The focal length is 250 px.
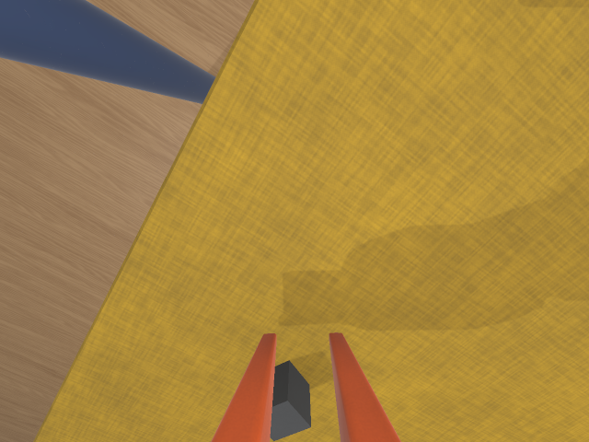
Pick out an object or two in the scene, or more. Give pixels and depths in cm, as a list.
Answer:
- block (289, 402): 12.7 cm

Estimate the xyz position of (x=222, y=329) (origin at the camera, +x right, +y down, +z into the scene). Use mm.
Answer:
(-40, 60, 141)

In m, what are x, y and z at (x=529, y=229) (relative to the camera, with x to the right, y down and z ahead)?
(0.109, 0.004, 0.117)

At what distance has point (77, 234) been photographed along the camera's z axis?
1.027 metres

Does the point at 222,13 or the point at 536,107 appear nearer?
the point at 536,107

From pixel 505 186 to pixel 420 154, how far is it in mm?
42

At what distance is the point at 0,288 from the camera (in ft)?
3.699

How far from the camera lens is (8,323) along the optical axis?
1197 mm

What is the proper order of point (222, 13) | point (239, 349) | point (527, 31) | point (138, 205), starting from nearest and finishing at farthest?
point (527, 31) < point (239, 349) < point (222, 13) < point (138, 205)

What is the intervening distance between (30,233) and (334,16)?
1.441m

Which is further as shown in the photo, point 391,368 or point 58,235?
point 58,235

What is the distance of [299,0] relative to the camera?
8.9cm

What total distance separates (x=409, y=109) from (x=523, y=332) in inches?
5.41

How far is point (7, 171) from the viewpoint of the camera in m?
0.942

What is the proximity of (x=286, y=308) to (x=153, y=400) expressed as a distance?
0.372ft

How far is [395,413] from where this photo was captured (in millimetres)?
163

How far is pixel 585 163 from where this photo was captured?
107 millimetres

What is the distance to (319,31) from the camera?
92mm
